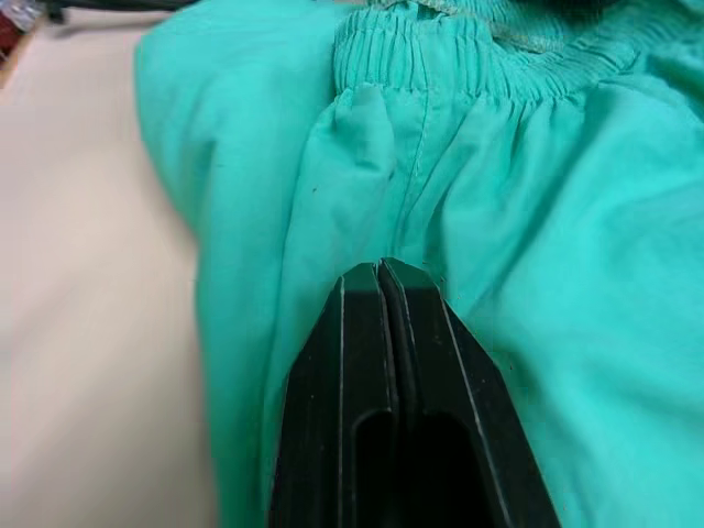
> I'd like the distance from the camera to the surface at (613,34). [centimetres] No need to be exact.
14 cm
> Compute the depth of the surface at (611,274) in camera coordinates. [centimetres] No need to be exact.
10 cm
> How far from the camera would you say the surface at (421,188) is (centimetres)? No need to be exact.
11 cm
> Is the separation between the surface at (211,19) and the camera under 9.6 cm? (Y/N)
N
